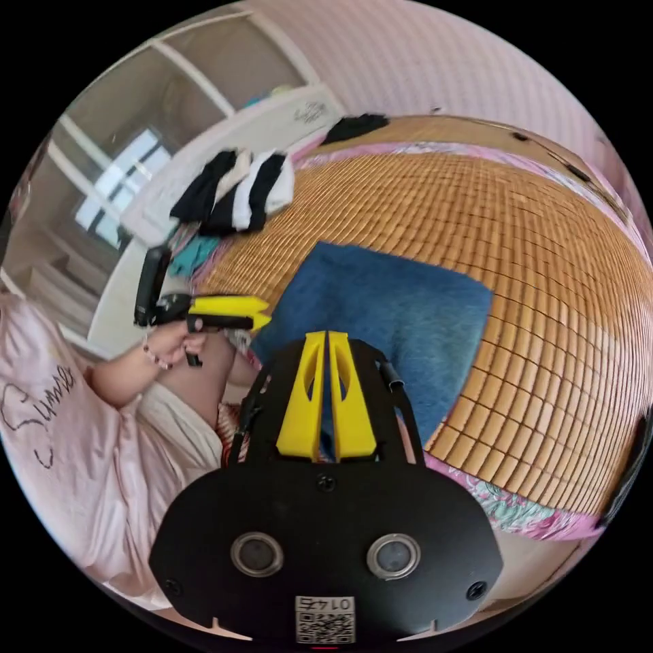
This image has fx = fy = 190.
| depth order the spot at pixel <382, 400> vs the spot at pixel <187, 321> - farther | The spot at pixel <187, 321> |
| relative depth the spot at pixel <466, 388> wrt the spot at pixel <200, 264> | -48.3 cm |
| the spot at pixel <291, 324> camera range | 34.6 cm |
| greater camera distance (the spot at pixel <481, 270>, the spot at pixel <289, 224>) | The spot at pixel <289, 224> |
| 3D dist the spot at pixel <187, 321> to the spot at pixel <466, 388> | 38.3 cm |
